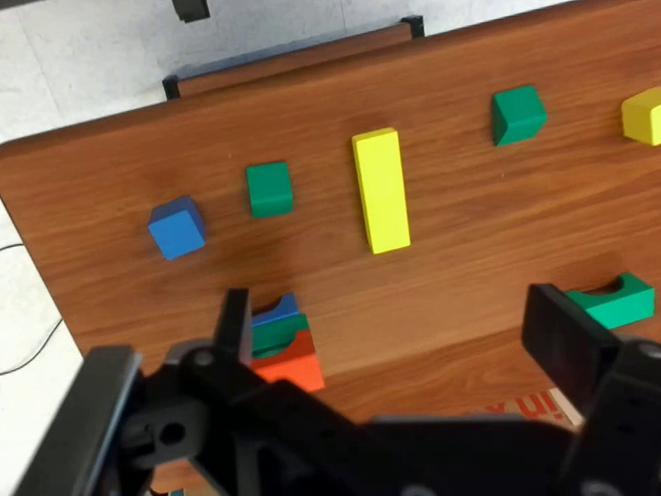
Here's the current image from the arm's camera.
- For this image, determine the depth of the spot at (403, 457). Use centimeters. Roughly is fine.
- 8 centimeters.
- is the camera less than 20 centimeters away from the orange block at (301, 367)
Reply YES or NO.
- NO.
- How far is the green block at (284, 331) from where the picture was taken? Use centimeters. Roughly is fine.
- 37 centimeters.
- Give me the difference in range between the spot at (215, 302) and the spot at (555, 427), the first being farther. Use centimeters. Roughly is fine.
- 31 centimeters.
